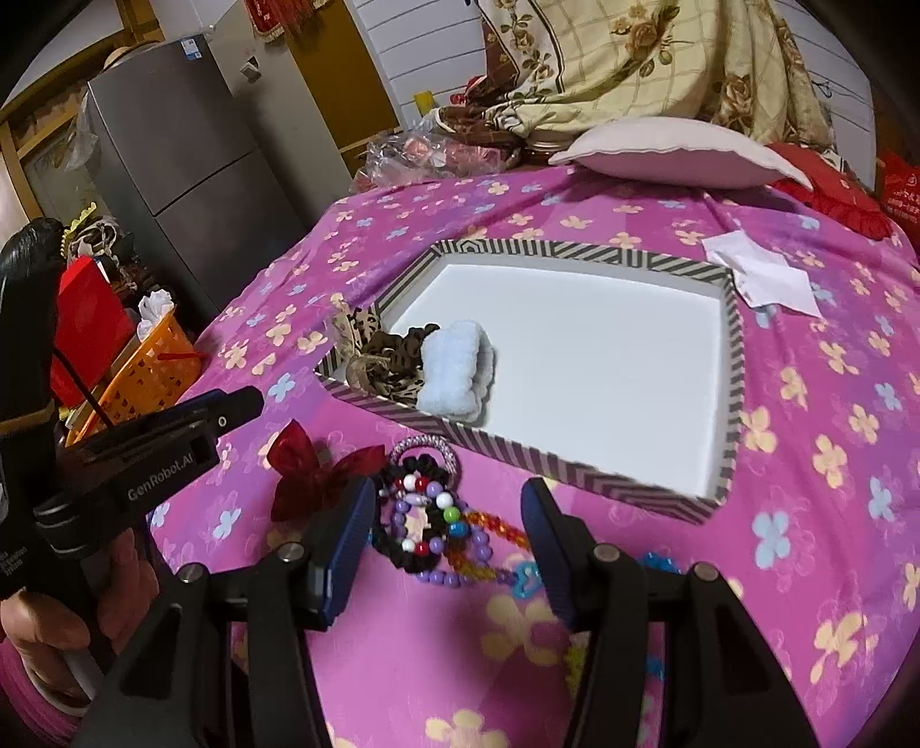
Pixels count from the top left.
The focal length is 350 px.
<question>What's the fluffy pale blue scrunchie's width?</question>
<answer>roughly 5.4 centimeters</answer>
<question>What distance separates the striped box from the camera?</question>
<answer>roughly 17.8 centimeters</answer>
